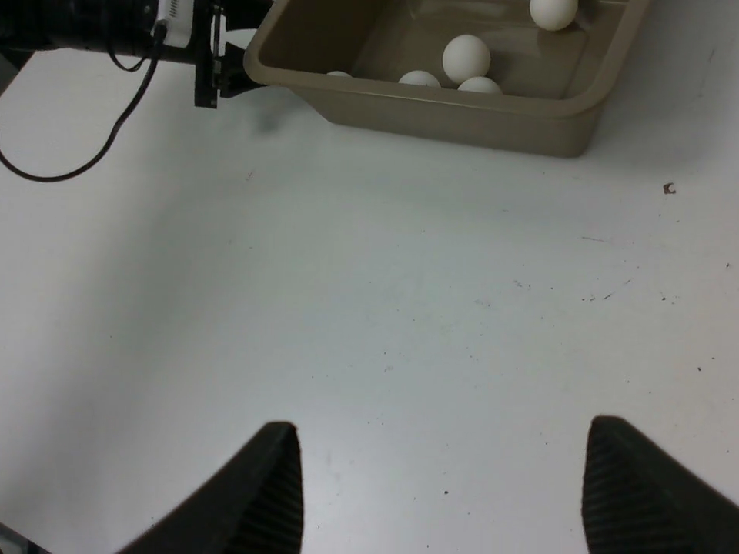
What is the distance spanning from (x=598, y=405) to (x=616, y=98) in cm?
25.5

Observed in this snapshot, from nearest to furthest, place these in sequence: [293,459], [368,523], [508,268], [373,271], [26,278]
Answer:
[293,459] < [368,523] < [508,268] < [373,271] < [26,278]

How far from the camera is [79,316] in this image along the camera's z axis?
63.3 centimetres

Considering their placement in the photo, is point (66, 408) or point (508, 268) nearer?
point (508, 268)

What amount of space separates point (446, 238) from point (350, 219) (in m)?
0.088

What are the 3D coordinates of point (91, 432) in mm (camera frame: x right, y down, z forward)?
(-218, 123, 566)

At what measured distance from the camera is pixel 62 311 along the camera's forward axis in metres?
0.643

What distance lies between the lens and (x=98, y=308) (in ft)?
2.066

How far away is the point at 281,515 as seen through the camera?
0.105 meters

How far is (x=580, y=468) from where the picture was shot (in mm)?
419

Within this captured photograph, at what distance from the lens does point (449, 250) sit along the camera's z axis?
0.530m

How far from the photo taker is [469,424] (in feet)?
1.502

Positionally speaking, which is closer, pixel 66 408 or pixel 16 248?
pixel 66 408

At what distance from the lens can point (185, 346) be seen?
0.575 metres

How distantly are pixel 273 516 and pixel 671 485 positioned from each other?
55mm

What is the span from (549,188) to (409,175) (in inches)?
4.65

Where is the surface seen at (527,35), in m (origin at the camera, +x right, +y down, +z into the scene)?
(0.138, -0.211, 0.607)

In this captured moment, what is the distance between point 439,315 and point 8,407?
0.376 m

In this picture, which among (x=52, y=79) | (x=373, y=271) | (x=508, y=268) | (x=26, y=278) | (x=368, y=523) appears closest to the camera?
(x=368, y=523)

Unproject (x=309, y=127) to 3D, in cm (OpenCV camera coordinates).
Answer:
(-5.4, -13.8, 65.0)

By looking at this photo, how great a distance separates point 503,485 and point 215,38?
0.414m

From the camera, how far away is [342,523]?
1.495 feet

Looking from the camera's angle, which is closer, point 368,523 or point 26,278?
point 368,523
